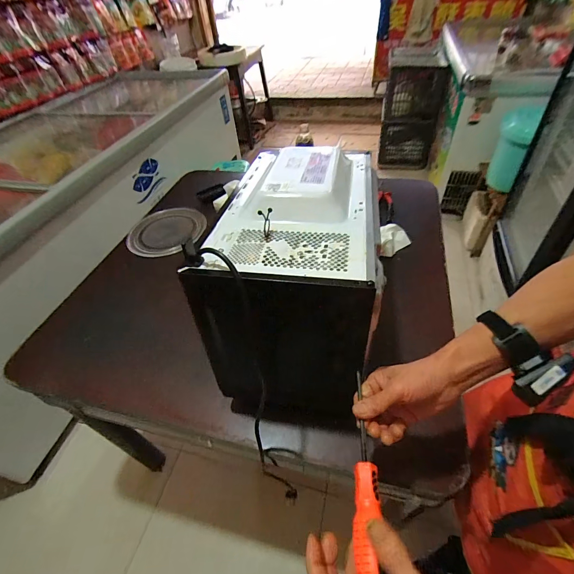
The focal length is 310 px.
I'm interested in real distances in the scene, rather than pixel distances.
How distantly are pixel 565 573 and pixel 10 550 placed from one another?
1684 mm

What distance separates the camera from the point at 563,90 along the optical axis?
135.0 centimetres

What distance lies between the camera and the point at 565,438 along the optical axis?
337 millimetres

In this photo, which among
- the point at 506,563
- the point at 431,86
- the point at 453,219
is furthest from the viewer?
the point at 431,86

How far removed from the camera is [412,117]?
2.37m

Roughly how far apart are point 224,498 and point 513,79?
243.2 centimetres

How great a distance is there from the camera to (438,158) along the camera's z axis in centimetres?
212.4

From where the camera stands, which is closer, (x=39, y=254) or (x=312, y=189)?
(x=312, y=189)

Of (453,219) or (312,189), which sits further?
(453,219)

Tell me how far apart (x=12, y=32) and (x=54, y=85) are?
29.7 centimetres

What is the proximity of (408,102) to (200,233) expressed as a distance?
6.902ft

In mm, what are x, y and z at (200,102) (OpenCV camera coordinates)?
(-553, -1182, 2015)

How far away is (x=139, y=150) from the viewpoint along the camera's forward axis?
5.994ft

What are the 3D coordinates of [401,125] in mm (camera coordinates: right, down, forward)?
(872, -1227, 2393)

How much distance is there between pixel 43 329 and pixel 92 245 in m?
0.87

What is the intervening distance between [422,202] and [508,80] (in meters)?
1.34

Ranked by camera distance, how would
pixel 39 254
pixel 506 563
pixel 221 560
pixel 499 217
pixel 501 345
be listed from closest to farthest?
pixel 501 345 < pixel 506 563 < pixel 221 560 < pixel 39 254 < pixel 499 217

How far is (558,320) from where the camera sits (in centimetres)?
35.0

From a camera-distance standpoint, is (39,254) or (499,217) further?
(499,217)

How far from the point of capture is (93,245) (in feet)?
5.10

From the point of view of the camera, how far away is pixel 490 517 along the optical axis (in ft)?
1.51

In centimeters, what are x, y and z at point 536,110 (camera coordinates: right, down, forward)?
(113.8, -80.5, 143.5)

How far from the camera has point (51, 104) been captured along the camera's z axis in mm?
2009
